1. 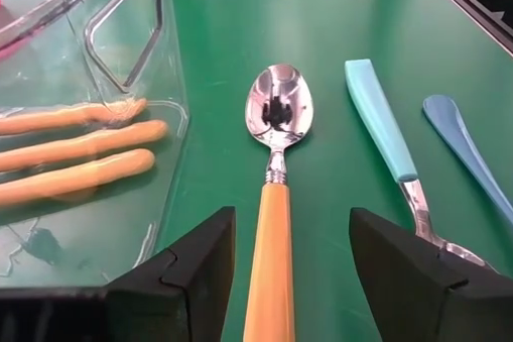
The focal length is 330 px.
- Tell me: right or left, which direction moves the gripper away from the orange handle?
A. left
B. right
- B.
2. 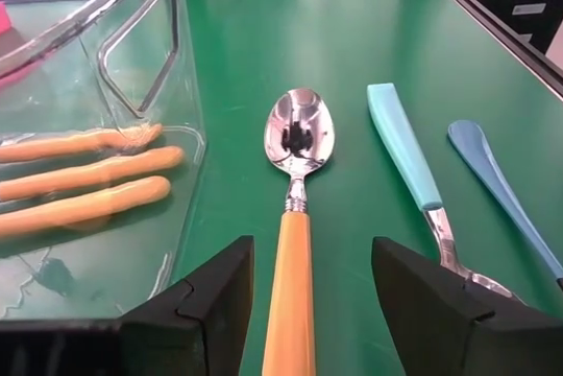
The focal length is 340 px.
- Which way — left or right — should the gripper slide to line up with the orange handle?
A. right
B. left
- B.
